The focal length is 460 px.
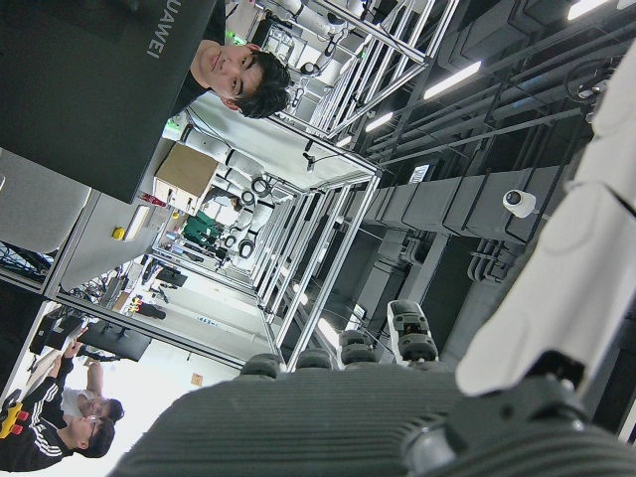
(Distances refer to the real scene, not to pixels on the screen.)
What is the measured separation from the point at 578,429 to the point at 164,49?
72.0 cm

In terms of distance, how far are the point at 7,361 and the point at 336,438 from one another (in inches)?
94.60

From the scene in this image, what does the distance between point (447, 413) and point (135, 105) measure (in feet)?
2.274

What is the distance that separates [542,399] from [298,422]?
44mm

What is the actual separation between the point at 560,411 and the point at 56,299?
2323 mm

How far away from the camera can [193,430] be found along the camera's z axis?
0.292ft

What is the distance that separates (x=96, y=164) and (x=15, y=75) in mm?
167

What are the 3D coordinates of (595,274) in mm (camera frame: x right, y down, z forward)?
(48, 6, 80)

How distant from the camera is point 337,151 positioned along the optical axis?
7.521ft

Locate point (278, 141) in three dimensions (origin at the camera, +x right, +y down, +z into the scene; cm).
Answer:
(-22.4, -55.4, 254.4)

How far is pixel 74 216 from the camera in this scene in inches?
59.04

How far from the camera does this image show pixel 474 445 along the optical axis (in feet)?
0.242

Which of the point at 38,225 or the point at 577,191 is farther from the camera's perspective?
the point at 38,225

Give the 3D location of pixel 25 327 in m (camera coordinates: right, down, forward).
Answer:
(-1.287, 0.374, 2.010)

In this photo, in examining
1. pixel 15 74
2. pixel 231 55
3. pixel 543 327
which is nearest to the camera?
pixel 543 327

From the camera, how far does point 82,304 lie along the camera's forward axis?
2.200 metres

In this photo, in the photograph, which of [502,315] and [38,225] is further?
[38,225]

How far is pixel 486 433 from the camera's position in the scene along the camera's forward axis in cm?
7.4

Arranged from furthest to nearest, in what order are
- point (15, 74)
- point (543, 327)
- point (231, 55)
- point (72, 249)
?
point (72, 249)
point (231, 55)
point (15, 74)
point (543, 327)

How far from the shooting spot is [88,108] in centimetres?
66.9

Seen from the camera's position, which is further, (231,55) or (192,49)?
(231,55)

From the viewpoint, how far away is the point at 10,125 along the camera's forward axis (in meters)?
0.669

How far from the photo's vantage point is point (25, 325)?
6.588ft
